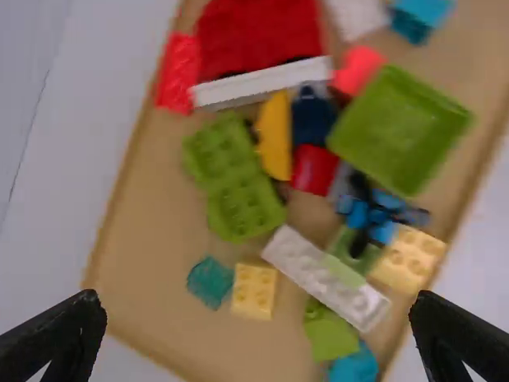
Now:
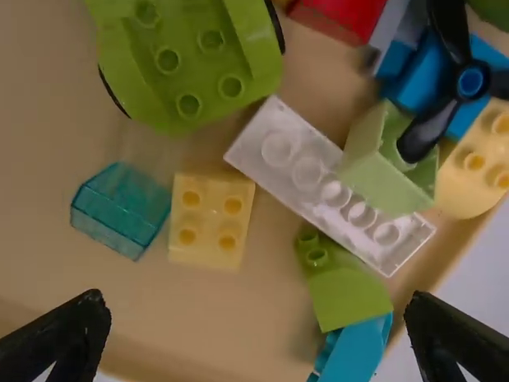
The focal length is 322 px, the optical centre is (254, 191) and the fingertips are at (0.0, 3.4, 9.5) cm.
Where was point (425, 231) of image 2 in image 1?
[386, 304]
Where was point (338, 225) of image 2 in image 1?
[329, 296]
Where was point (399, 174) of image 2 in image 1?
[345, 266]
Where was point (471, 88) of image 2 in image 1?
[380, 218]
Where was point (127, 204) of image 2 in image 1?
[213, 278]
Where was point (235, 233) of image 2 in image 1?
[266, 296]
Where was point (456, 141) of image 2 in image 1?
[384, 246]
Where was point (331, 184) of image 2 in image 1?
[320, 271]
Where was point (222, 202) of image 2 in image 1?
[259, 279]
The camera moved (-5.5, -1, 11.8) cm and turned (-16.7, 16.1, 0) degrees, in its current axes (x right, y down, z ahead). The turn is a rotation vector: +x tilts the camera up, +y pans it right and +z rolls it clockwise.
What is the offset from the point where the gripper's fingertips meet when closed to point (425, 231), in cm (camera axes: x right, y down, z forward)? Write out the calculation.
In image 1: (386, 304)
Lens distortion: small
Corrected for the turn = (386, 304) rotated by (16.7, -16.1, 0) degrees = (284, 201)
Shift in x = 284 - 425 = -141 px
Pixels from centre = 284 - 254 = 30 px
Depth = (focal length * move right - pixels from centre * move ahead) / shift = (322 * (-5.5) - 30 * 11.8) / (-141) = (-1771 - 354) / (-141) = -2125 / (-141) = 15.1 cm
Right of the camera = (x - centre x) * depth / focal length = (425 - 254) * 15.1 / 322 = 8.0 cm
Down from the camera = (y - centre y) * depth / focal length = (231 - 191) * 15.1 / 322 = 1.9 cm
From the fingertips = (right, down, depth) - fingertips = (8.0, 1.9, 15.1) - (0.0, 3.4, 9.5) = (8.0, -1.5, 5.6) cm
If I closed now, would that point be between the fingertips? no
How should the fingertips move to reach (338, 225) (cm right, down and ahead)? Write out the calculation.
In image 1: (329, 296)
Lens distortion: small
Corrected for the turn = (329, 296) rotated by (16.7, -16.1, 0) degrees = (235, 197)
Shift in x = 235 - 338 = -103 px
Pixels from centre = 235 - 254 = -19 px
Depth = (focal length * move right - pixels from centre * move ahead) / shift = (322 * (-5.5) - (-19) * 11.8) / (-103) = (-1771 - (-224.2)) / (-103) = -1546.8 / (-103) = 15.0 cm
Right of the camera = (x - centre x) * depth / focal length = (338 - 254) * 15.0 / 322 = 3.9 cm
Down from the camera = (y - centre y) * depth / focal length = (225 - 191) * 15.0 / 322 = 1.6 cm
From the fingertips = (right, down, depth) - fingertips = (3.9, 1.6, 15.0) - (0.0, 3.4, 9.5) = (3.9, -1.8, 5.5) cm
If I closed now, would that point be between the fingertips? no
